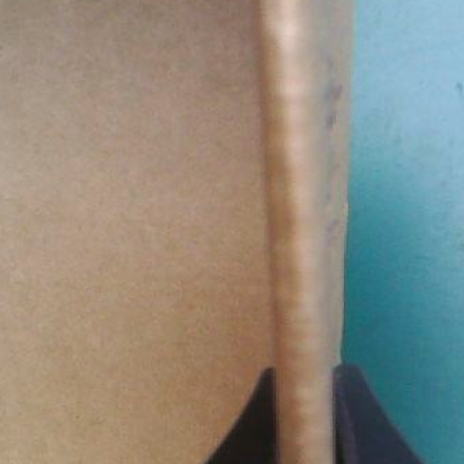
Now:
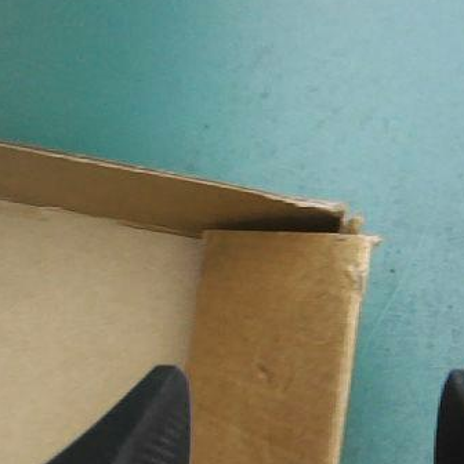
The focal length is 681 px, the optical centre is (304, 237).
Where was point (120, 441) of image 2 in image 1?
on the gripper
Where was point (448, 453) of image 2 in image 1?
on the gripper
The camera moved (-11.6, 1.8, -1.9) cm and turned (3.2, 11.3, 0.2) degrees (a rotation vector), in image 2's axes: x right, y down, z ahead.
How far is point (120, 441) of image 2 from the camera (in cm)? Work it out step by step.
Same point in image 1: it moves with the camera, so can't triangulate
Depth ≈ 9.1 cm
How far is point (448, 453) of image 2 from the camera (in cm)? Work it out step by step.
Same point in image 1: it moves with the camera, so can't triangulate
Depth ≈ 11.1 cm
